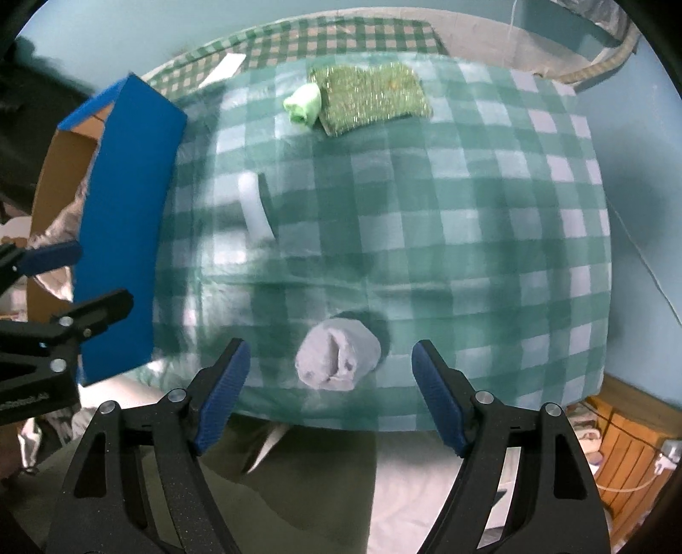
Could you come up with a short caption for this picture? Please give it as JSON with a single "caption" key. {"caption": "A robot gripper reaching over a checked tablecloth with a few small household items"}
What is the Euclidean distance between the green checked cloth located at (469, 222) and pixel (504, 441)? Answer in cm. 19.0
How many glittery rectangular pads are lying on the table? There is one glittery pad on the table.
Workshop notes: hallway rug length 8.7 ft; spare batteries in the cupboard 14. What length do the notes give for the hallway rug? 8.7 ft
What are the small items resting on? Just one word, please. Table
